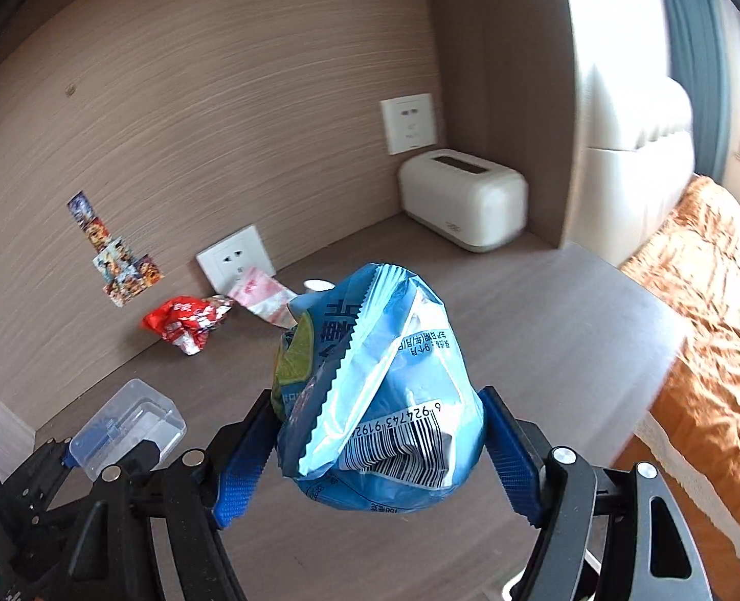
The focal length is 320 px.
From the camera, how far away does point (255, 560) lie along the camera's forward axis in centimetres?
16.8

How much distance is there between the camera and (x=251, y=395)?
0.288 m

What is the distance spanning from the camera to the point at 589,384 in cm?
22.4

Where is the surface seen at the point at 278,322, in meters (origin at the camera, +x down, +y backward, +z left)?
(0.025, -0.355, 0.107)

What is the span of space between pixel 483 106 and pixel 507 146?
66mm

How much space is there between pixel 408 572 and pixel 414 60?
0.564m

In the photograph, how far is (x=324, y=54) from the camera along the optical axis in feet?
0.966

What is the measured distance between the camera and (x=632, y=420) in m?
0.185

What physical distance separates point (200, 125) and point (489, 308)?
0.380 m

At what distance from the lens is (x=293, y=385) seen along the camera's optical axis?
9.2 cm

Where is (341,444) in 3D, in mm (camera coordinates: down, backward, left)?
(35, -71, 7)

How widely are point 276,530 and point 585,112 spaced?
0.504m

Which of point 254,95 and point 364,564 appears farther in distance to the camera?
point 254,95

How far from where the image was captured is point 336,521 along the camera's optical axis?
18.9 centimetres

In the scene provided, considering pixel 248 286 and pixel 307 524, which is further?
pixel 248 286

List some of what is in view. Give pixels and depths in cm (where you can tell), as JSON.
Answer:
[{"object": "crumpled blue snack bag", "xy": [380, 399], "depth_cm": 8.3}, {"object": "crumpled red wrapper", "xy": [188, 322], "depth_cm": 32.2}, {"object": "cream toaster", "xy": [464, 200], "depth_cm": 34.3}, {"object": "pink-and-white wrapper", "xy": [265, 299], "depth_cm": 37.5}, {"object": "orange cover", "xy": [712, 348]}]

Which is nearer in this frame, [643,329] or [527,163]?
[643,329]

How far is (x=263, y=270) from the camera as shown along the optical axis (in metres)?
0.412
